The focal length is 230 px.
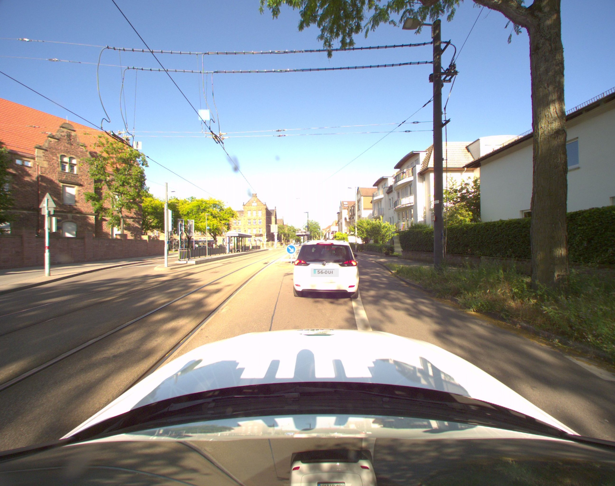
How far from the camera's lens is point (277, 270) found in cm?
1304

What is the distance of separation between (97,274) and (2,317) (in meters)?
9.13

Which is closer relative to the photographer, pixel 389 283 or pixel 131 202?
pixel 389 283

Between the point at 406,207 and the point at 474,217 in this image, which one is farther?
the point at 406,207

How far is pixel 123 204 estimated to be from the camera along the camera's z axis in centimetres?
3048

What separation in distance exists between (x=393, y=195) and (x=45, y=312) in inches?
1260

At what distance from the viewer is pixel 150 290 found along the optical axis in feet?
26.1

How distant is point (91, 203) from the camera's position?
96.3 feet

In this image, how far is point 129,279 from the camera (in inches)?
424

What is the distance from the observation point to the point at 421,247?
15879mm

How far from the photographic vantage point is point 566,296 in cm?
378

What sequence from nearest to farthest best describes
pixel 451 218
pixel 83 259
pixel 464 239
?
pixel 464 239 → pixel 451 218 → pixel 83 259

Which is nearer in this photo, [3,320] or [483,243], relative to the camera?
[3,320]

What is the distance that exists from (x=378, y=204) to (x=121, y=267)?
111 feet

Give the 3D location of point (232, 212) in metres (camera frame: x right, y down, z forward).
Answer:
(-19.79, -7.22, 57.58)

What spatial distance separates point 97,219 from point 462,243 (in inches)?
1763

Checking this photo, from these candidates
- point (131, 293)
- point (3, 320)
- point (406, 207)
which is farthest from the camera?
point (406, 207)

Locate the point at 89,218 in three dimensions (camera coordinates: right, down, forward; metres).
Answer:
(-31.24, -3.19, 32.29)

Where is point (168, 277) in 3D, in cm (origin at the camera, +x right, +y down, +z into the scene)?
(-703, 173, 1129)

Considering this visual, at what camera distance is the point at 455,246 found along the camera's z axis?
12410 millimetres

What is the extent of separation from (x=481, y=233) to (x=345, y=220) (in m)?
55.9

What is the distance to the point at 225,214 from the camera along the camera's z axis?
56.8 meters

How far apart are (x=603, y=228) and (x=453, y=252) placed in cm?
657
